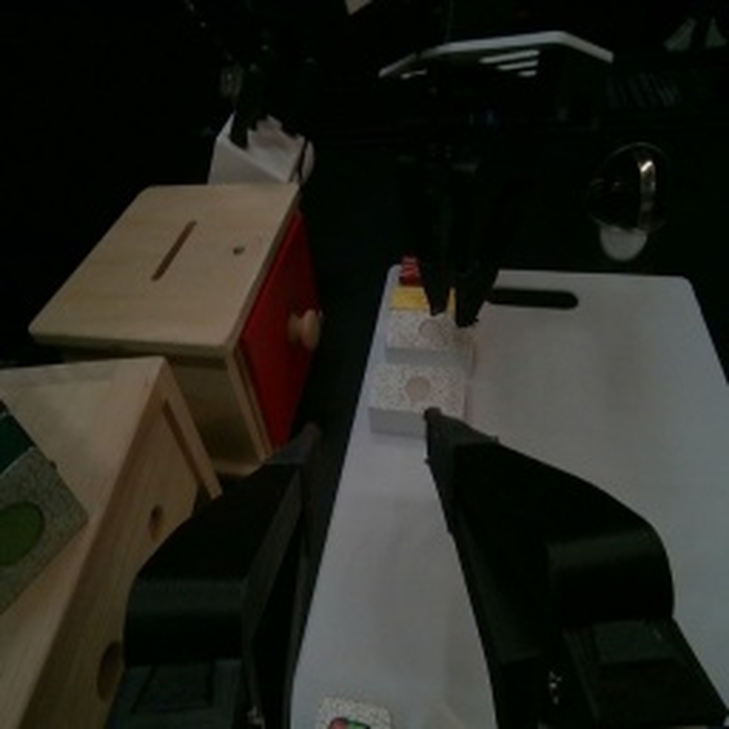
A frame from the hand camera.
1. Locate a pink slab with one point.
This photo doesn't show any pink slab.
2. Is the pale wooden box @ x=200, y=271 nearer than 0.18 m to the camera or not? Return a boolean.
false
